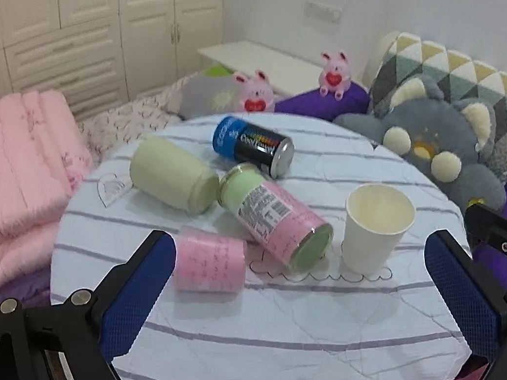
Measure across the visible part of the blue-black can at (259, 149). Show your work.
True size ≈ 12.1 cm
Opposite edges: (213, 132), (291, 161)
Size in pixels = √((291 − 213)² + (161 − 132)²) = 83 px
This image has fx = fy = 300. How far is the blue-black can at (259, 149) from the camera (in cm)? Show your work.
Depth = focal length × true size ÷ size in pixels = 300 × 12.1 ÷ 83 = 43.7 cm
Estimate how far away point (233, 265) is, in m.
0.256
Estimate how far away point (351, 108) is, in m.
1.031
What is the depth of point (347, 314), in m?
0.265
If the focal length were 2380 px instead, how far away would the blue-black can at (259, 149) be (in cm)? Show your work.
Depth = focal length × true size ÷ size in pixels = 2380 × 12.1 ÷ 83 = 347.0 cm
